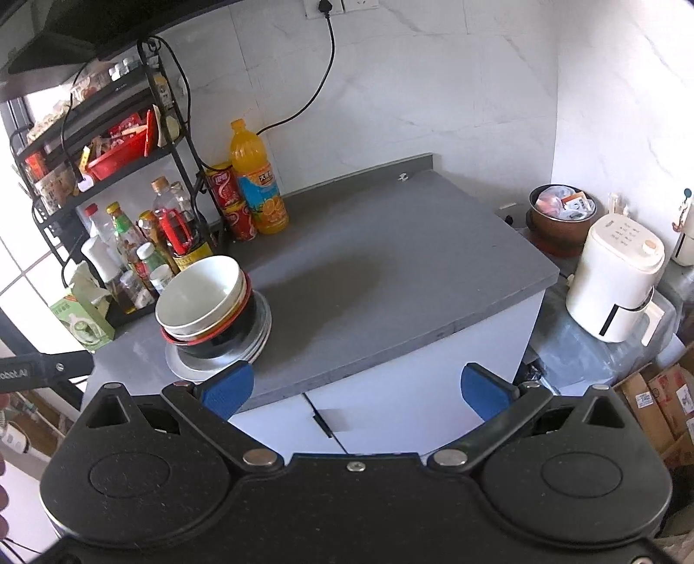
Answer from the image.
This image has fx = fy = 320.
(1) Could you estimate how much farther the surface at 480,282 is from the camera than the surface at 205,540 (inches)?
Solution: 19.1 in
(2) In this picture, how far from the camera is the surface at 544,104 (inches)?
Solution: 30.2 in
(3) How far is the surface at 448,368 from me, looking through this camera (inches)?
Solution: 21.9 in
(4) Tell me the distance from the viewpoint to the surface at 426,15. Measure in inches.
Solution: 21.4 in
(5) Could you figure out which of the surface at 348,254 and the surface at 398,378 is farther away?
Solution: The surface at 348,254
